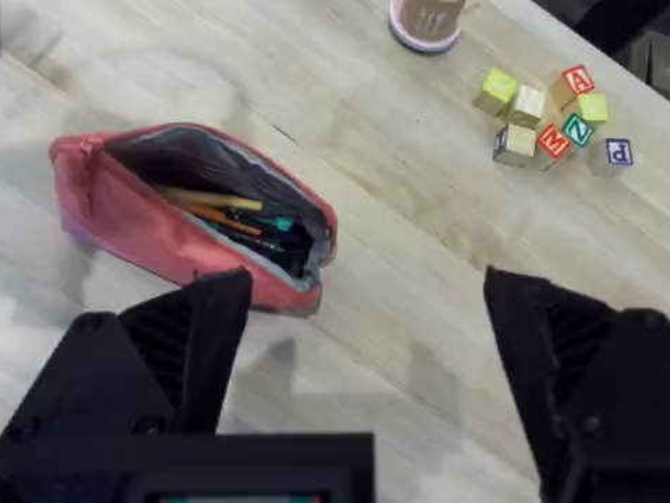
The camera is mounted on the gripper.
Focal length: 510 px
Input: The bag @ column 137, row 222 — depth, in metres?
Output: Roughly 0.375 metres.
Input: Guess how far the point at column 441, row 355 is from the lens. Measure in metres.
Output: Roughly 0.464 metres.
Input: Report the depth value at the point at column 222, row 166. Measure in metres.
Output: Roughly 0.388 metres.
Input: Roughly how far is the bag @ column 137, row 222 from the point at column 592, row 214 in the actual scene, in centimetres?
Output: Roughly 43.8 centimetres.
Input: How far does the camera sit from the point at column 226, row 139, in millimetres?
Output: Roughly 357 millimetres.
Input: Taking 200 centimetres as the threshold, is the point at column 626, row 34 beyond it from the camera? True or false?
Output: False.
